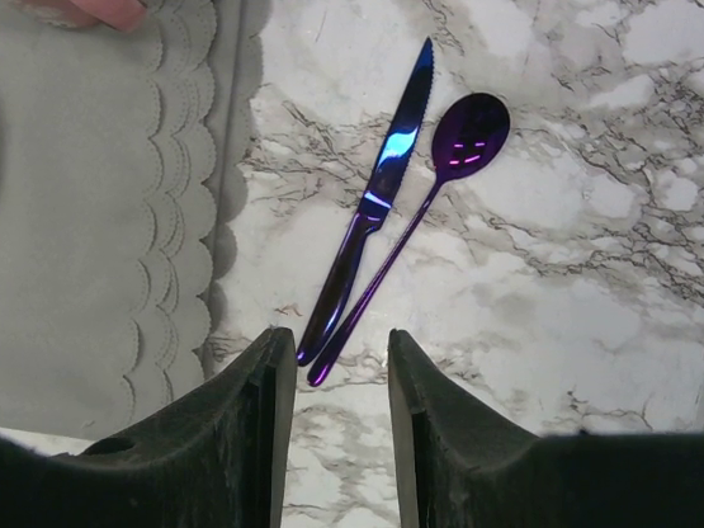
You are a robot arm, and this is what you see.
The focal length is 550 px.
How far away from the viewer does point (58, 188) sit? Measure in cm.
Its depth is about 33.3 centimetres.

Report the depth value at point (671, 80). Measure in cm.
The camera is 33.4 centimetres from point (671, 80).

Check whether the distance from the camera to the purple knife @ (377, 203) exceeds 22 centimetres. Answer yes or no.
yes

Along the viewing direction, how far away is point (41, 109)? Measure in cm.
Depth: 32.7 centimetres.

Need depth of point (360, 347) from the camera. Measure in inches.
Approximately 14.1 inches.

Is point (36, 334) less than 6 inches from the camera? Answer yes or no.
no

